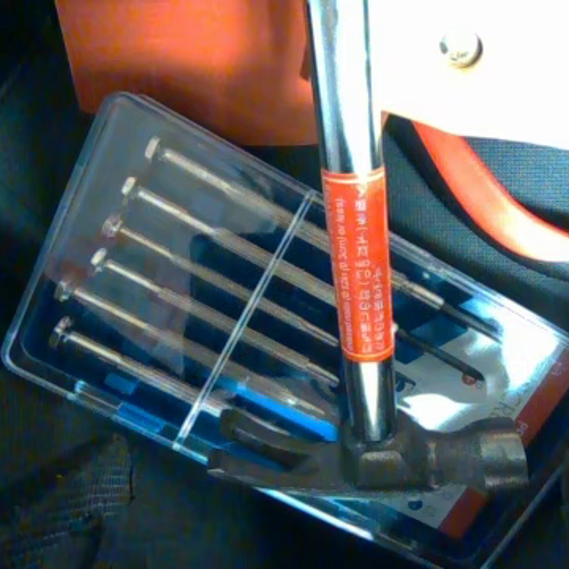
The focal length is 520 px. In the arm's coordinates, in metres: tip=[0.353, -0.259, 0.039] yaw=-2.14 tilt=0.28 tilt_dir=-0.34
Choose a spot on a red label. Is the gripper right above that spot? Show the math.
Red label: pixel (354, 192)
Where the gripper would land: (344, 466)
Error right in the picture ≈ 0.002 m
Error up in the picture ≈ 0.050 m
Picture right, in the arm's axes = (cos(yaw), sin(yaw)) = (cos(-2.14), sin(-2.14)) = (-0.539, -0.842)
Picture up, in the arm's axes = (-sin(yaw), cos(yaw)) = (0.842, -0.539)
Move = error right × picture right + error up × picture up = 0.002 × (-0.539, -0.842) + 0.050 × (0.842, -0.539) = (0.041, -0.029) m
Target = tip + move = (0.353, -0.259) + (0.041, -0.029) = (0.394, -0.288) m
Length of the move = √(0.041² + (-0.029)²) = 0.050 m
Lined up (within 0.02 m)? 0.050 ≥ 0.02, so no
